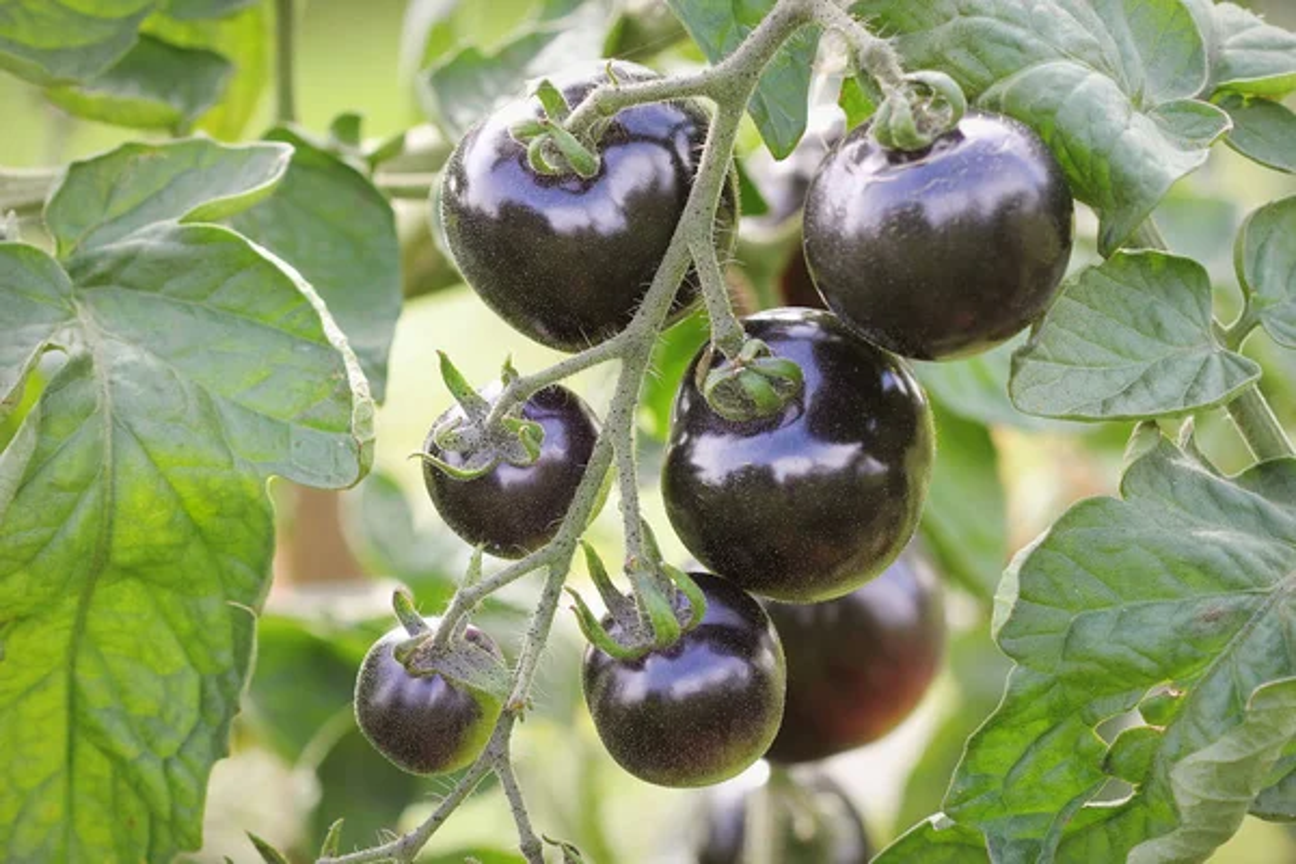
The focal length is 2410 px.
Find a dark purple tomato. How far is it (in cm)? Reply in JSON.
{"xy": [575, 219], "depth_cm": 40.1}
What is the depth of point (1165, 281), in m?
0.419
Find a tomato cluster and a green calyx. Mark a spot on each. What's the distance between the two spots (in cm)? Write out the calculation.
Tomato cluster: at (759, 471), depth: about 40.1 cm
Green calyx: at (640, 610), depth: about 39.9 cm
Difference in the image plane: about 3.0 cm
Depth difference = 40.1 - 39.9 = 0.2 cm
Total distance = sqrt(difference in the image plane^2 + depth difference^2) = sqrt(3.0^2 + 0.2^2) = 3.0 cm
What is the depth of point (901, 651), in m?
0.582
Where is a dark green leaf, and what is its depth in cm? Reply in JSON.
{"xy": [335, 247], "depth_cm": 54.3}
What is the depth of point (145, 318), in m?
0.460
